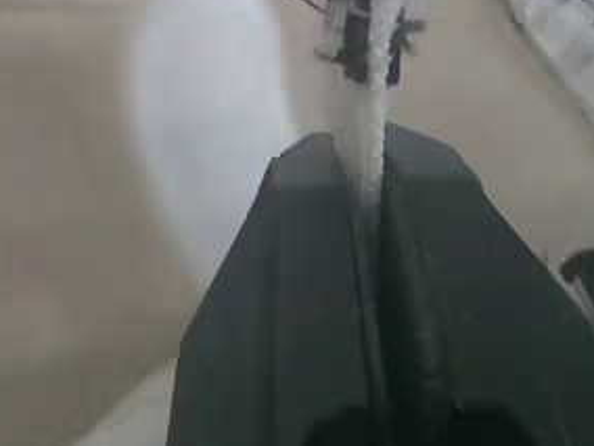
Operator: Tell me the distance from the viewpoint to the point at (519, 254).
1. 2.7 inches
2. 11.4 inches
3. 23.4 inches
4. 5.6 inches
Robot: 1
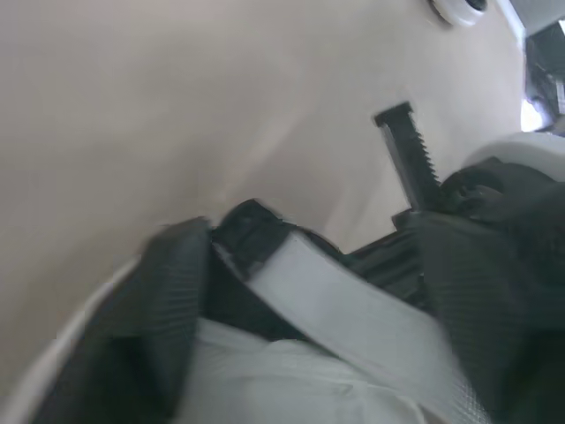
Operator: Tell me the distance from the viewpoint to the point at (315, 307).
1. 7.3 inches
2. 3.8 inches
3. 14.1 inches
4. 1.9 inches
Robot: 2
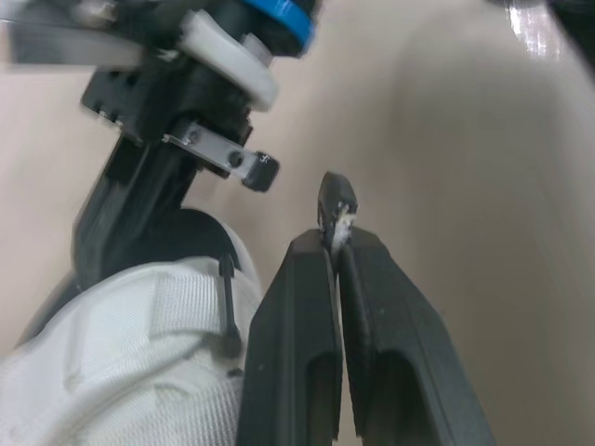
Operator: Tell me the distance from the viewpoint to the point at (216, 59).
1. 7.0 inches
2. 10.6 inches
3. 16.0 inches
4. 4.6 inches
Robot: 4
